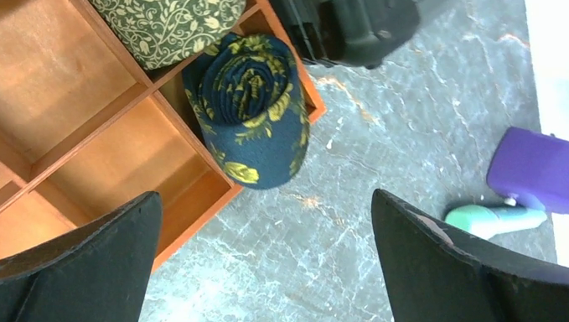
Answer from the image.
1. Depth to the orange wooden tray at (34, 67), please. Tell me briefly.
Looks like 20 centimetres.
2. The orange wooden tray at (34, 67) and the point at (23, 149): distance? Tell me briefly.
Close to 5 centimetres.
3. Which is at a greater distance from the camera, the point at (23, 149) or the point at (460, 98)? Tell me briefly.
The point at (460, 98), by depth.
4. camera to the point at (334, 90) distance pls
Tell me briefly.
Maybe 33 centimetres.
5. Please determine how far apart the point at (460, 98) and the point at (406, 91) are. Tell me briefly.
About 9 centimetres, straight-line.
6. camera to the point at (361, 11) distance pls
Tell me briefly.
Estimated at 20 centimetres.
